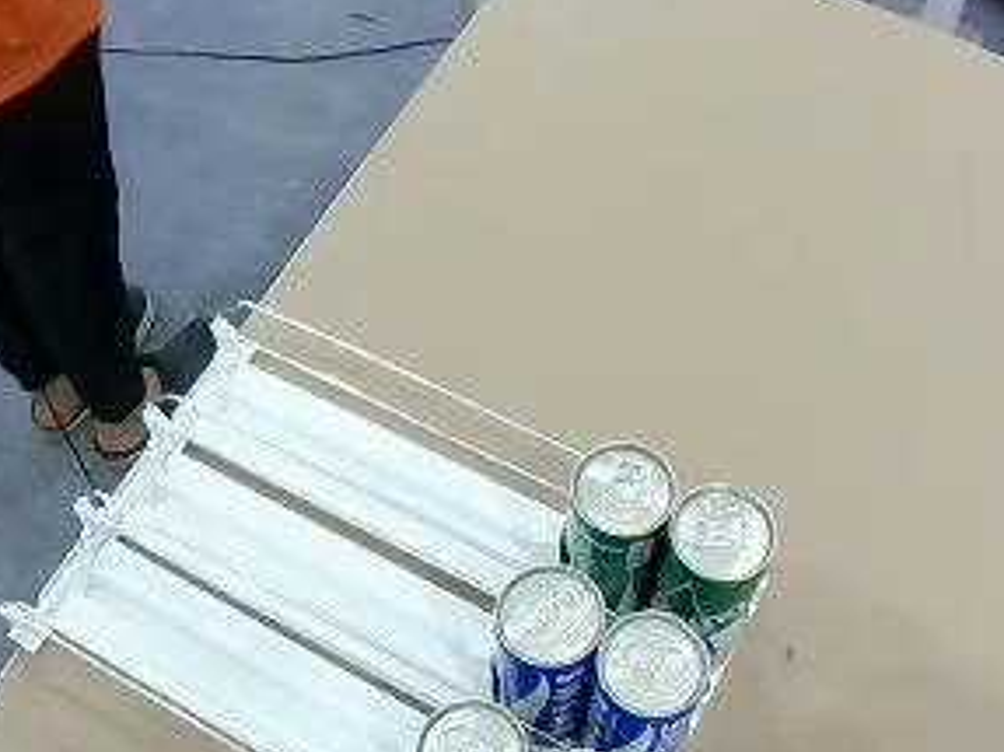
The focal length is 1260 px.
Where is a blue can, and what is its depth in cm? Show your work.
Position in the image: (652, 683)
Edges: (596, 678), (693, 717)
Size in the image = sqrt((693 - 596)^2 + (717 - 678)^2) = 105 px
Real size ≈ 4.9 cm
Distance from the camera = focal length * real size / size in the image = 1260 * 4.9 / 105 = 58.8 cm
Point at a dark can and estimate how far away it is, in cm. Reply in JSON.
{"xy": [474, 750], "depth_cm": 57.1}
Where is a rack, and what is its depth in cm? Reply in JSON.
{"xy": [309, 543], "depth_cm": 75.4}
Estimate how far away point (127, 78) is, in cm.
221.0
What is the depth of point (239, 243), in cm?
202.7
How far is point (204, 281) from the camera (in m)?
2.00
